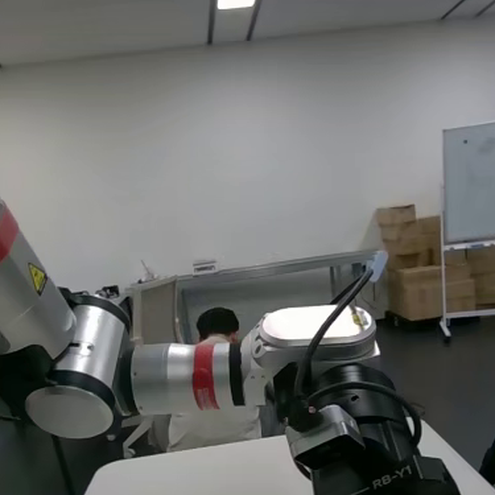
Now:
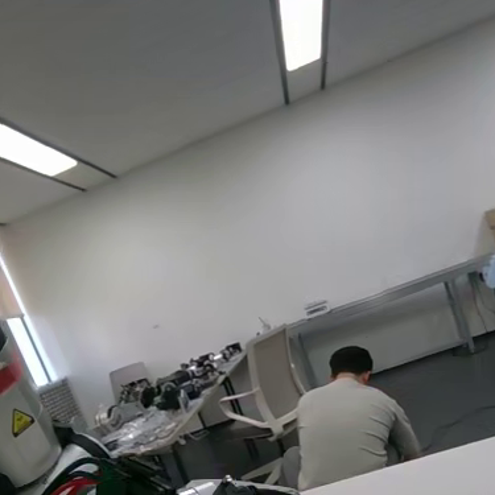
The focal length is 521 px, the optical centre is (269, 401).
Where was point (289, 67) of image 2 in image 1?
[220, 6]
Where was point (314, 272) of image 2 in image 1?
[208, 229]
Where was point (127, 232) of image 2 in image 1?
[5, 136]
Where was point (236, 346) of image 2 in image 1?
[114, 289]
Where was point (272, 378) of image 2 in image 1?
[155, 329]
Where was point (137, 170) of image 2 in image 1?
[28, 67]
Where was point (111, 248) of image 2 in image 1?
out of view
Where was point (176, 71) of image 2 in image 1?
out of view
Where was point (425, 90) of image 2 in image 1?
[346, 74]
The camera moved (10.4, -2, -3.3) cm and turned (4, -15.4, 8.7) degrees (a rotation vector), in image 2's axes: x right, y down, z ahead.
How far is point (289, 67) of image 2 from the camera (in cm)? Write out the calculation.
In image 1: (220, 6)
Lens distortion: too large to triangulate
Depth ≈ 389.0 cm
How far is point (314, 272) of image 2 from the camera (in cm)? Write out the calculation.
In image 1: (208, 229)
Lens distortion: small
Without the rotation = (208, 229) rotated by (-4, 15.4, -8.7) degrees = (326, 269)
Parallax in x = 326 − 314 = 12 px
Pixels from centre = 326 − 269 = 57 px
Depth = (focal length × move right − pixels from centre × move ahead) ÷ parallax = (521 × 10.4 − 57 × (-3.3)) ÷ 12 = (5418.4 − (-188.1)) ÷ 12 = 5606.5 ÷ 12 = 467.2 cm
